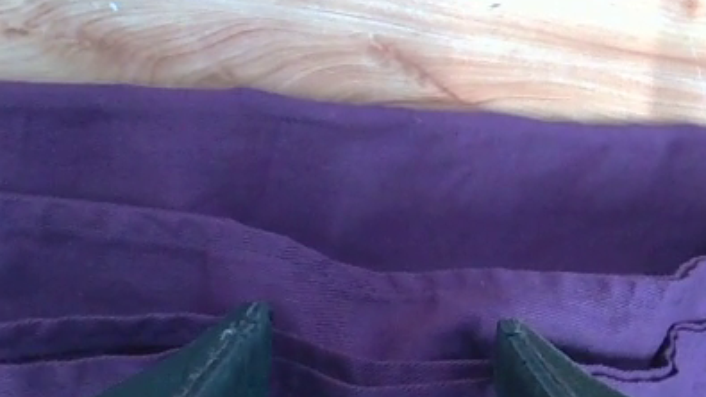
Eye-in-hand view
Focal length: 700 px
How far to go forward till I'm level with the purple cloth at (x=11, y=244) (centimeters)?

The purple cloth: 1.4 centimeters.

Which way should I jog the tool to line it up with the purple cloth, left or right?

Left!

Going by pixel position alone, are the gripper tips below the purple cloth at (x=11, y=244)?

Yes.

